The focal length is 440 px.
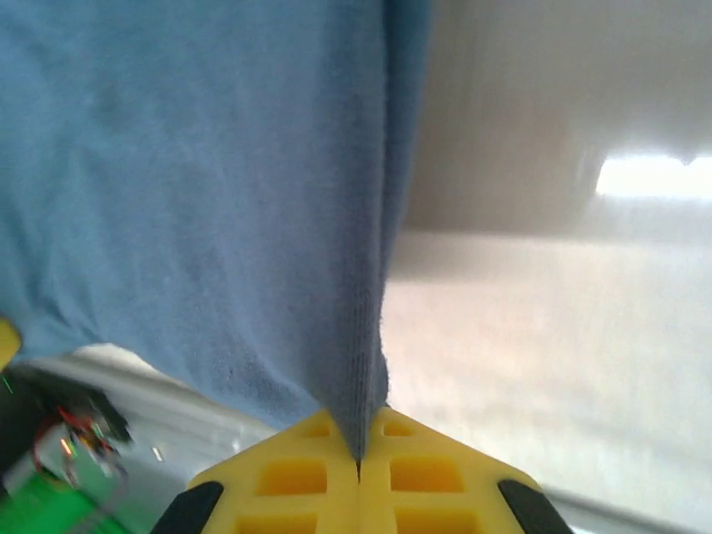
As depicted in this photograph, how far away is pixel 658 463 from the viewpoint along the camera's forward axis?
0.447 feet

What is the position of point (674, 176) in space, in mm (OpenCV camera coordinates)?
(64, -18, 85)

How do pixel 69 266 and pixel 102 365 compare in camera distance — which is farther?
pixel 102 365

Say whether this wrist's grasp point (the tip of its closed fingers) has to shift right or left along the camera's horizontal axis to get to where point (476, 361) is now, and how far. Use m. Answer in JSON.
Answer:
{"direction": "right", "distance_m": 0.039}

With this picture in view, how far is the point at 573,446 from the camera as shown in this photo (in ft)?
0.48

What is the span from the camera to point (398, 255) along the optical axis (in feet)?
0.41

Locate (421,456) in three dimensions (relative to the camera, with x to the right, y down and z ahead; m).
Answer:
(0.011, 0.030, 0.070)

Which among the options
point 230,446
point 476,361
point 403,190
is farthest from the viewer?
point 230,446

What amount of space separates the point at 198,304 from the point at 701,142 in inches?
6.60

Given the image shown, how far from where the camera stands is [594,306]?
4.36 inches

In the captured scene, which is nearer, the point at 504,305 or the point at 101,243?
the point at 504,305

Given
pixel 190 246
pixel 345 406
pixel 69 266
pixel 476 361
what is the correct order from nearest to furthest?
pixel 345 406 → pixel 476 361 → pixel 190 246 → pixel 69 266

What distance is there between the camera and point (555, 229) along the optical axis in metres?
0.10

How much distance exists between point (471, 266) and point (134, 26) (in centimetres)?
11.0

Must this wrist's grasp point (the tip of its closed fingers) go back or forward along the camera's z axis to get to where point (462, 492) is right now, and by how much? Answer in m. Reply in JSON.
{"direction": "back", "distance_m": 0.032}

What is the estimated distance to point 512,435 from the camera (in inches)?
6.21

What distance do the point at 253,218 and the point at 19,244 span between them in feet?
0.40

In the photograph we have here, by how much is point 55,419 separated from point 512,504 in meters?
0.44

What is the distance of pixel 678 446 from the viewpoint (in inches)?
5.07

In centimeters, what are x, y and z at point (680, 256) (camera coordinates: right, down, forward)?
(7.2, -0.3, 9.4)

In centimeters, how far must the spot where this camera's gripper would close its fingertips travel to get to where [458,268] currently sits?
5.3

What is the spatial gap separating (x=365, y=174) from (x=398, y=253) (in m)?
0.03

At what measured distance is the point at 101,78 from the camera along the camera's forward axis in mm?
130

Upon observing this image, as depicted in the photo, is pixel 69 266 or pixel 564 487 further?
pixel 69 266

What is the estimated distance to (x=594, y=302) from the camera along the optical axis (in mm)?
110

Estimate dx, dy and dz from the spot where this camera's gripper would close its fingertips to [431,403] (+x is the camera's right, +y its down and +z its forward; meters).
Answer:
(0.029, 0.016, 0.073)

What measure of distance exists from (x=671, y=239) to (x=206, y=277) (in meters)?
0.15
